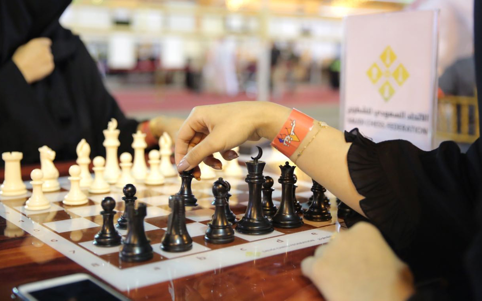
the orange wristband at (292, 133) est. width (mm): 28
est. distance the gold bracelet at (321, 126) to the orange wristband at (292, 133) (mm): 35
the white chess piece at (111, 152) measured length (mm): 99
